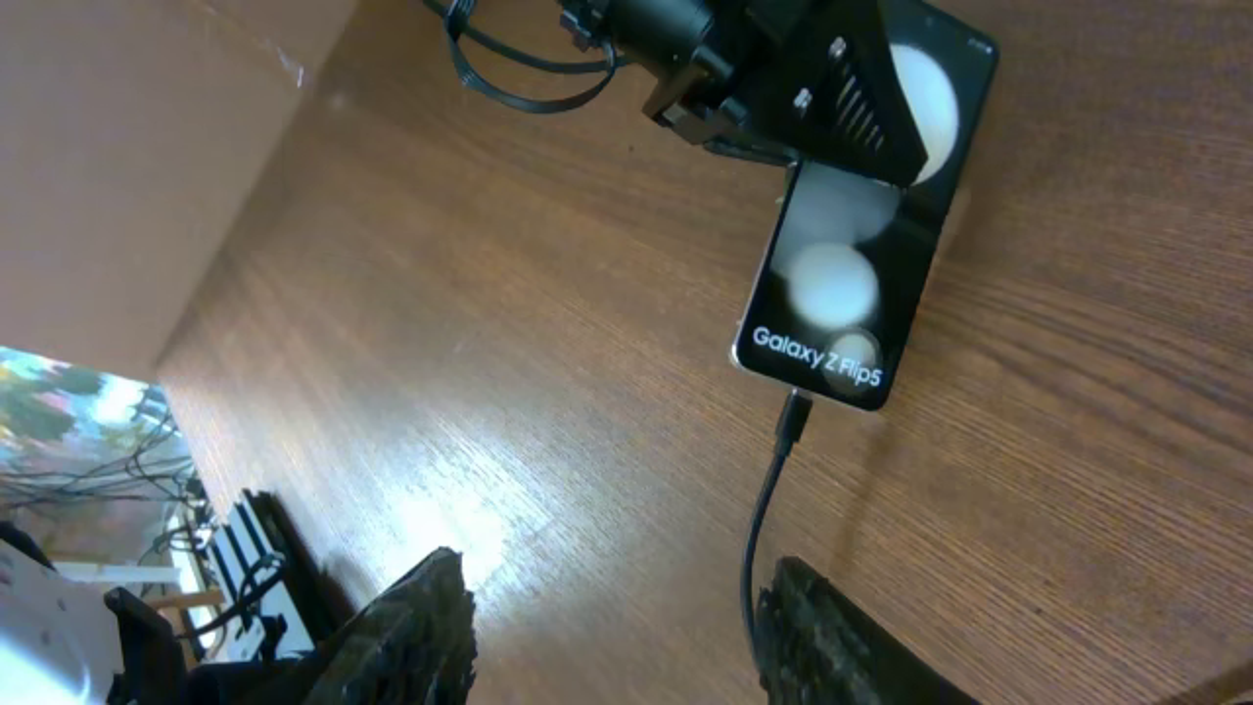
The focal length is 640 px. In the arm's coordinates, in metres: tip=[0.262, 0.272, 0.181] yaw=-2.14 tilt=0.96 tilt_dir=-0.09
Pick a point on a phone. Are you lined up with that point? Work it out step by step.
Phone: at (846, 263)
Spot straight below the gripper: (896, 601)
Error right in the image ~ 0.012 m (measured parallel to the ground, though from here the point appears left of the landing spot)
Error up in the image ~ 0.115 m
Image right, in the arm's axes = (cos(yaw), sin(yaw)) = (cos(-2.14), sin(-2.14)) = (-0.539, -0.842)
Image up, in the arm's axes = (-sin(yaw), cos(yaw)) = (0.842, -0.539)
Move = error right * image right + error up * image up = 0.012 * (-0.539, -0.842) + 0.115 * (0.842, -0.539) = (0.090, -0.072) m
Goal = tip + move = (0.262, 0.272) + (0.090, -0.072) = (0.352, 0.200) m
Distance to move = sqrt(0.090**2 + (-0.072)**2) = 0.115 m
Lined up (within 0.02 m)? 0.115 >= 0.02, so no
